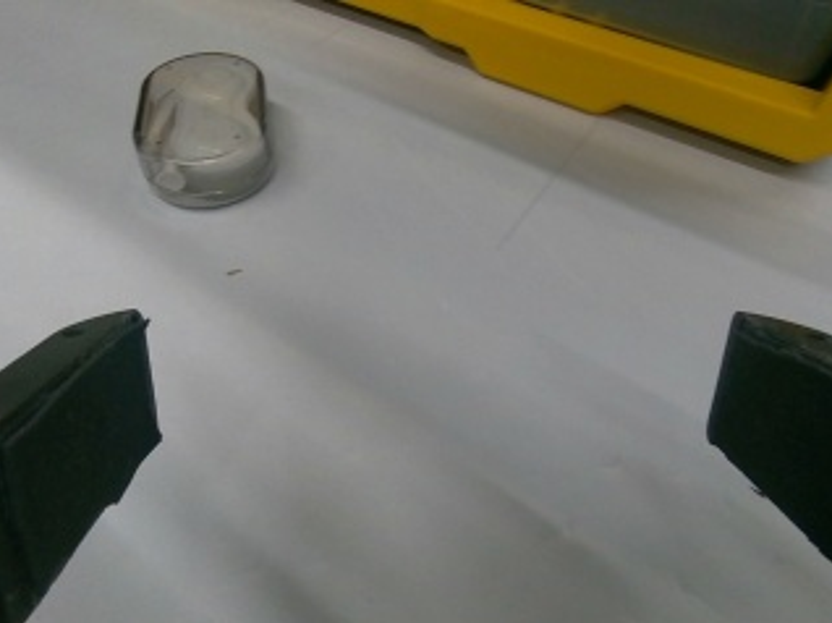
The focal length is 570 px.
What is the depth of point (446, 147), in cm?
19.5
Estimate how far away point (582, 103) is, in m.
0.207
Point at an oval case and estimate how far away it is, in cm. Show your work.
Location: (202, 129)
Endpoints: (134, 138), (266, 124)
Span in pixels = sqrt((266 - 134)**2 + (138 - 124)**2) = 133 px
True span ~ 4.0 cm
Depth = focal length * true span / span in pixels = 570 * 4.0 / 133 = 17.1 cm
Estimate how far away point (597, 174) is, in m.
0.188
